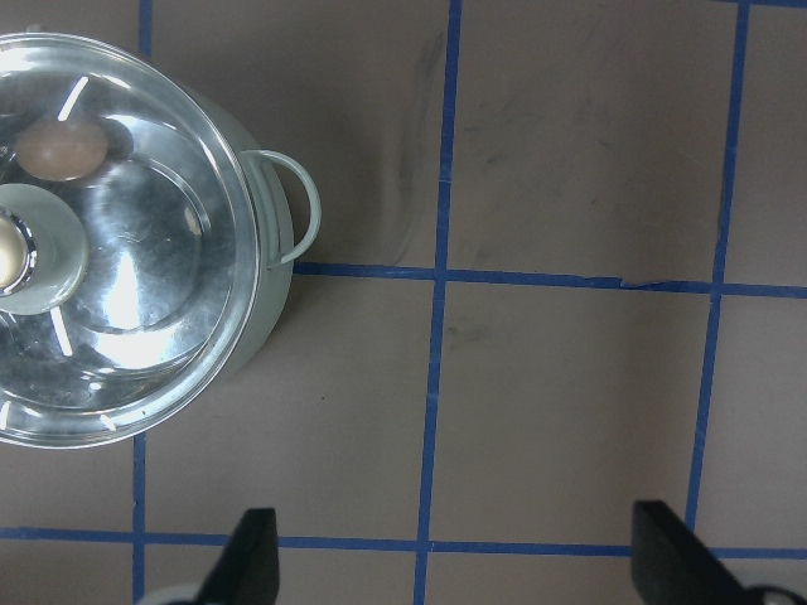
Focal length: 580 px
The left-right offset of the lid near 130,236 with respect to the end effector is 218 mm left.
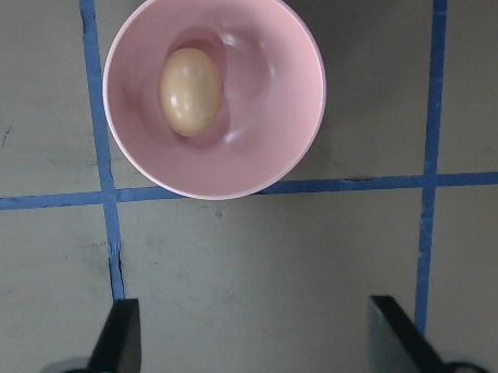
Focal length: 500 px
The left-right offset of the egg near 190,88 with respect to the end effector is 26 mm left.
